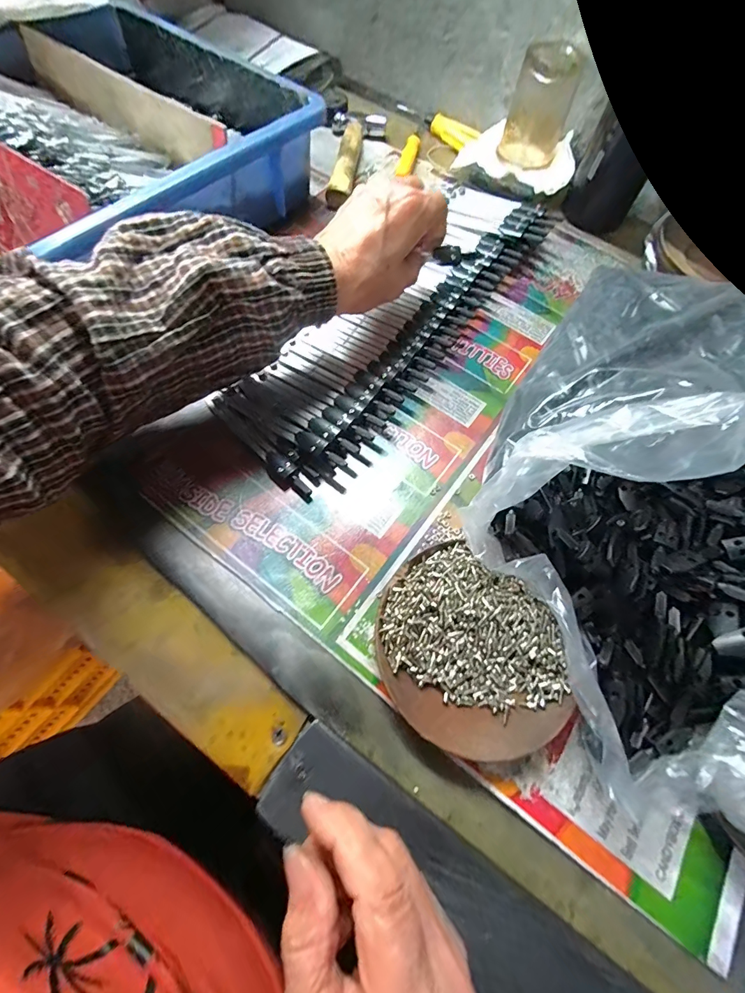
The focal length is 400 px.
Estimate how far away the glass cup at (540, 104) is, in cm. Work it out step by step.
Opposite edges: (561, 40), (523, 169)
Real size ≈ 13.2 cm
Apparent size = sqrt((561 - 523)^2 + (169 - 40)^2) = 134 px
Distance = focal length * real size / apparent size = 400 * 13.2 / 134 = 39.4 cm
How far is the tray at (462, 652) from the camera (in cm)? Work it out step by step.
Opposite edges: (463, 539), (463, 759)
Real size ≈ 12.5 cm
Apparent size = 759 - 539 = 220 px
Distance = focal length * real size / apparent size = 400 * 12.5 / 220 = 22.7 cm
